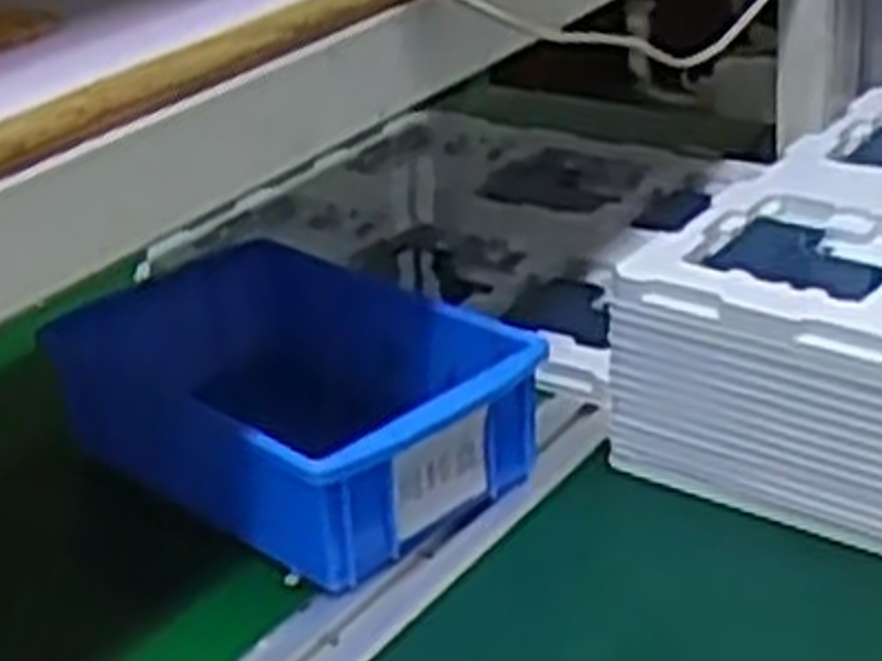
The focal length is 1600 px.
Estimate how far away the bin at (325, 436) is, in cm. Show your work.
Endpoints: (50, 321), (512, 488)
True size ~ 21.5 cm
Size in pixels = sqrt((512 - 50)**2 + (488 - 321)**2) = 491 px
Depth = focal length * true size / size in pixels = 1600 * 21.5 / 491 = 70.1 cm
